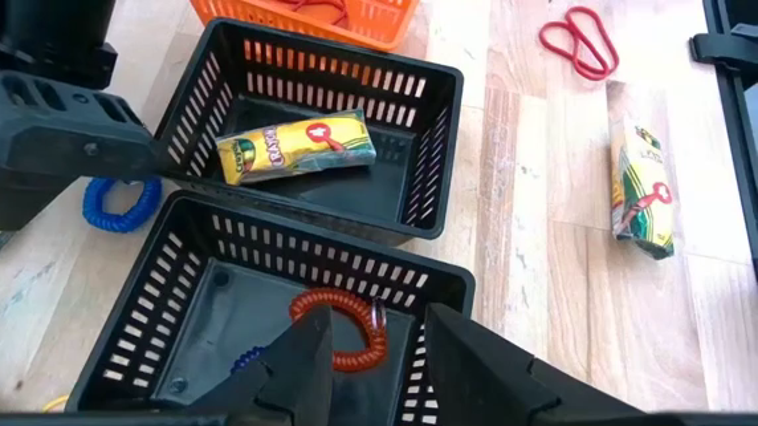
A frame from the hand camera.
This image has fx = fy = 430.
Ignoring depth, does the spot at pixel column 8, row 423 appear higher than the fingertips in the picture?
no
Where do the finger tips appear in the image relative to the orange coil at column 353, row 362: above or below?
above
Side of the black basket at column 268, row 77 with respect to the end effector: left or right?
left
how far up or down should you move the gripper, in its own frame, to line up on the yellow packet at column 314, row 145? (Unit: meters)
up 0.022 meters
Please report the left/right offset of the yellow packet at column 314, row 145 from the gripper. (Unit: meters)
left 0.024 meters
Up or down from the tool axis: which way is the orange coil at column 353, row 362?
down
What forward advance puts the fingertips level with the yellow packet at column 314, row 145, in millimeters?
approximately 167 millimeters
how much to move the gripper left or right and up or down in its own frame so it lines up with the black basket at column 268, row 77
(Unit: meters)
left 0.056 meters, up 0.061 meters
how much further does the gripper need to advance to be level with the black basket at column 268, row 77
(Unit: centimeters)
approximately 20.5 centimeters
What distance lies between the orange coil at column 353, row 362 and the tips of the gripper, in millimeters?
approximately 129 millimeters
